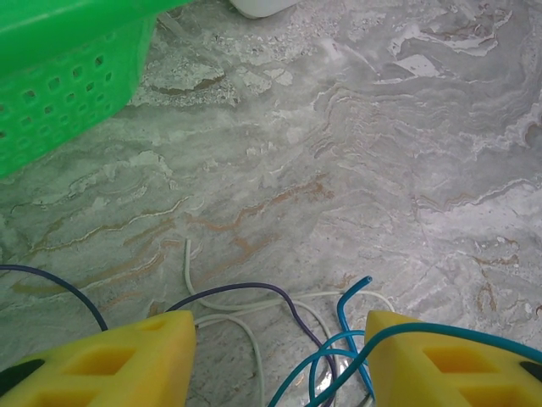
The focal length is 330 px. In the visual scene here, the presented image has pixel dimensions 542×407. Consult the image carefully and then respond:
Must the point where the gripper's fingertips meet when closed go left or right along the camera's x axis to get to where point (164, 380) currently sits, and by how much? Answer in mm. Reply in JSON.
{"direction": "left", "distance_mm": 25}

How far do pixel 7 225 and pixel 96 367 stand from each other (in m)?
0.088

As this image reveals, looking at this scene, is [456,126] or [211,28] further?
[456,126]

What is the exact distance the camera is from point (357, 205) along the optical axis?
178 mm

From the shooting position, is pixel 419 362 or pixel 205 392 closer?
pixel 419 362

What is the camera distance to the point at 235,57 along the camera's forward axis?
0.611ft

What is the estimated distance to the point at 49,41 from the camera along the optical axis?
56 mm

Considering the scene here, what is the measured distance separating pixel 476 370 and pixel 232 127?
14.1cm

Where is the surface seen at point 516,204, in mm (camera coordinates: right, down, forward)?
(159, 0, 217)

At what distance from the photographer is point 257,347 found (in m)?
0.138

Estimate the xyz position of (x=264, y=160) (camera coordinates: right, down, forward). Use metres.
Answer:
(-0.005, -0.022, 0.170)

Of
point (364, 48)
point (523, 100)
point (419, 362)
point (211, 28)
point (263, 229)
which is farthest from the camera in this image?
point (523, 100)

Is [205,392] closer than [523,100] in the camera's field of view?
Yes

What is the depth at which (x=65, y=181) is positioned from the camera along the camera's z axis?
0.137 m

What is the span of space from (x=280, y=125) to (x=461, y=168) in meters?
0.122

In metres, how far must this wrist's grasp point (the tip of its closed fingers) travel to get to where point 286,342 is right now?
0.056

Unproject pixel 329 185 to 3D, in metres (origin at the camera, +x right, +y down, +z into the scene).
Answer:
(0.029, -0.010, 0.177)

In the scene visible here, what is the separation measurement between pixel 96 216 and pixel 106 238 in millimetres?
10

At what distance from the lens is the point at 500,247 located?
0.200 metres

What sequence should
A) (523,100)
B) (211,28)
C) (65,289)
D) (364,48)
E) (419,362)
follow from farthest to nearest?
1. (523,100)
2. (364,48)
3. (211,28)
4. (65,289)
5. (419,362)

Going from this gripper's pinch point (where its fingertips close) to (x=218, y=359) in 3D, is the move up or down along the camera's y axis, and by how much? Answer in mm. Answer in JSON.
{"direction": "down", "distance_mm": 27}

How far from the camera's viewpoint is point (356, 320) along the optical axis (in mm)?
156

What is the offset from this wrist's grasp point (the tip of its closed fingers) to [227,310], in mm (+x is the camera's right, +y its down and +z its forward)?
(-21, 10, 47)

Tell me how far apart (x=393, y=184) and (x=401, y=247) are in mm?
37

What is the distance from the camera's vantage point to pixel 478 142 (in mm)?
226

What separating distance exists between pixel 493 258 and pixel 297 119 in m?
0.141

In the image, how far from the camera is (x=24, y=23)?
0.173 ft
